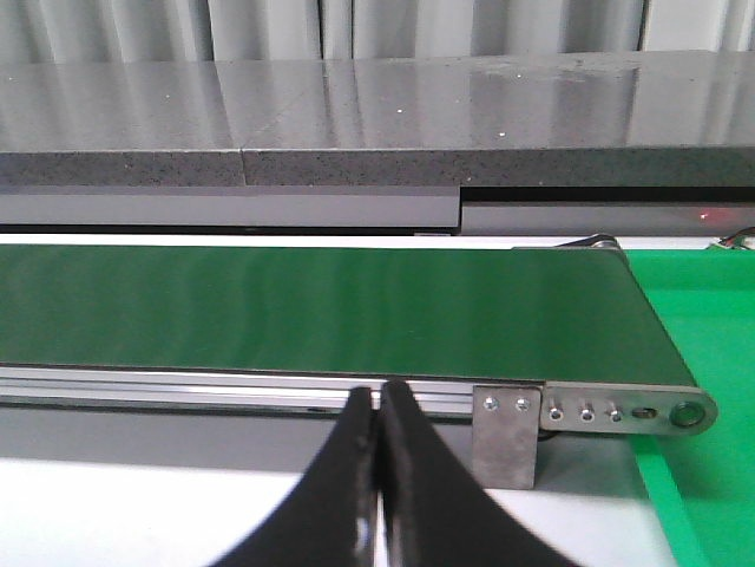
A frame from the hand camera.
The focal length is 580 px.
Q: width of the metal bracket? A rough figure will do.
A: 32 millimetres
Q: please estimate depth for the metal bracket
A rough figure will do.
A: 295 millimetres
